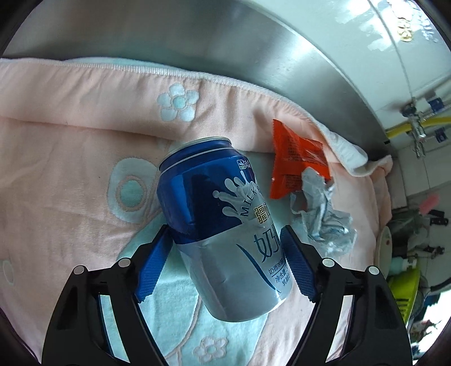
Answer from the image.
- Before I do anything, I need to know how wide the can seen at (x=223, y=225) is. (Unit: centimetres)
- around 6.0 centimetres
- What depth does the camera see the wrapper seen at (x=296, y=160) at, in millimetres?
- around 169 millimetres
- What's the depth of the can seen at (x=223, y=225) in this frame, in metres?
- around 0.088 metres
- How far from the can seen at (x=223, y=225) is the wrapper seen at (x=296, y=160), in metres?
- around 0.118 metres
